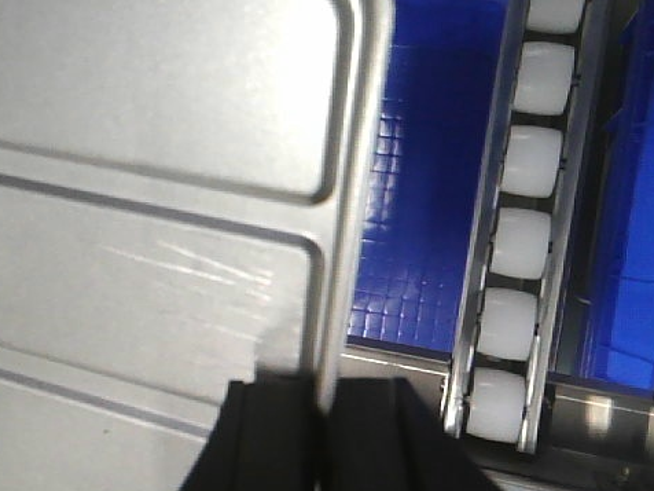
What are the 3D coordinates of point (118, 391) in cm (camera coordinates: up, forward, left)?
(-3.1, 14.2, 4.4)

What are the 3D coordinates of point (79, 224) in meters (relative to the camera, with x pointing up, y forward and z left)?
(0.004, 0.139, 0.051)

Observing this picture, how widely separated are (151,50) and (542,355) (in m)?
0.229

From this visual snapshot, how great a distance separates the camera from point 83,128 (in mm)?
134

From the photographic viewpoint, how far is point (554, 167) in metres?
0.306

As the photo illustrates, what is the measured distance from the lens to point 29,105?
0.447ft

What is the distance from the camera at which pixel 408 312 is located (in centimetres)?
76.5

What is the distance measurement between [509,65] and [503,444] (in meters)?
0.169

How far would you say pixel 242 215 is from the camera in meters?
0.129

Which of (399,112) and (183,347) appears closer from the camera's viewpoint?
(183,347)

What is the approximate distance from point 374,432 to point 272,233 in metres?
0.045

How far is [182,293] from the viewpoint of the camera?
136 mm

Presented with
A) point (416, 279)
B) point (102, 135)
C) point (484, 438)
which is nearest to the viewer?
point (102, 135)

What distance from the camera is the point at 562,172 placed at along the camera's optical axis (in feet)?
1.006

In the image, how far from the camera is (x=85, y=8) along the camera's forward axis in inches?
5.16

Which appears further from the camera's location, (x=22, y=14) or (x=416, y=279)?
(x=416, y=279)

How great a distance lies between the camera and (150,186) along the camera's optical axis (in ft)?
0.436

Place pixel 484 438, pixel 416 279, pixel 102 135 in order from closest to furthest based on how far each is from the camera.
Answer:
1. pixel 102 135
2. pixel 484 438
3. pixel 416 279

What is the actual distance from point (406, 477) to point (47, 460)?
97mm

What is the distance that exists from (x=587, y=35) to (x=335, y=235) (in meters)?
0.241

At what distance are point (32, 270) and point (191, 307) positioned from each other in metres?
0.037

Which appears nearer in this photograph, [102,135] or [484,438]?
[102,135]

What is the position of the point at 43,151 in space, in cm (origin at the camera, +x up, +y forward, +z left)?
(1.9, 13.7, 5.8)
